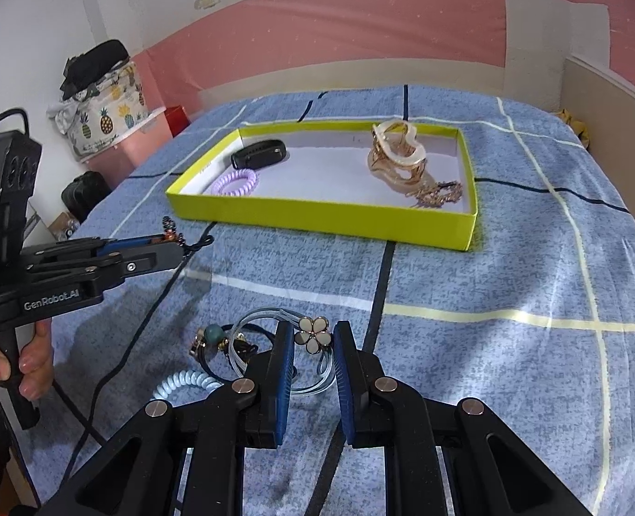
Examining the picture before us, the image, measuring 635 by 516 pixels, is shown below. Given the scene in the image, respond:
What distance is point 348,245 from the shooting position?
0.688 feet

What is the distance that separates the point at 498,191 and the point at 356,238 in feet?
0.49

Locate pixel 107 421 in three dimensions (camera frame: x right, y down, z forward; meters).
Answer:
(-0.141, 0.111, 0.129)

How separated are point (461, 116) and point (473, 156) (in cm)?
13.5

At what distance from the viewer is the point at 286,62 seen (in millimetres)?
1219

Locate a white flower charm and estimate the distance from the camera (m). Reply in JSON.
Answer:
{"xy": [311, 331], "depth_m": 0.121}

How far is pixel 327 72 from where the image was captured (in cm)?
120.6

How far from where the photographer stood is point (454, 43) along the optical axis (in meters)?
0.88

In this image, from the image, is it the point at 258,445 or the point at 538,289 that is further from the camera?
the point at 538,289

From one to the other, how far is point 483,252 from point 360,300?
0.10 metres

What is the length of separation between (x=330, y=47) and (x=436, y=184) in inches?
50.59

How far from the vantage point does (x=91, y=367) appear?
161 millimetres

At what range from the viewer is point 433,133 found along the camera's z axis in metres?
0.27

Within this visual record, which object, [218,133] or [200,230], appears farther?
[218,133]

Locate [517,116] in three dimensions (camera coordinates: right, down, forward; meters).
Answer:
(0.321, -0.225, 0.330)

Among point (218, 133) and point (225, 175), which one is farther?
point (218, 133)

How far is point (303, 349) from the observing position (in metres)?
0.15

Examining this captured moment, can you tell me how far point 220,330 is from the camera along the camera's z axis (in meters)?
0.17
